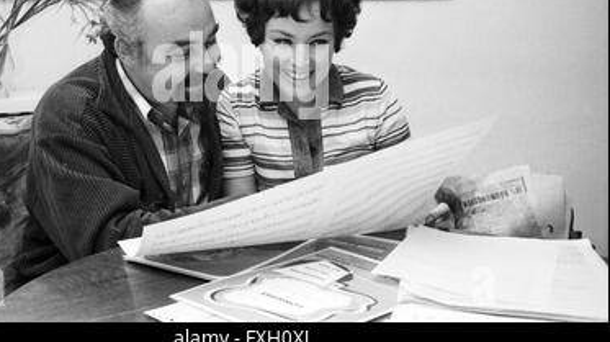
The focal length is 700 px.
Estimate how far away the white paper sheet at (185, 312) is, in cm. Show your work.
Endpoints: (145, 313), (226, 321)
Physical size ≈ 6.1 cm
Apparent size = √((226 - 145)² + (321 - 313)²) = 81 px
Distance from the camera = focal length · physical size / apparent size = 700 · 6.1 / 81 = 52.7 cm
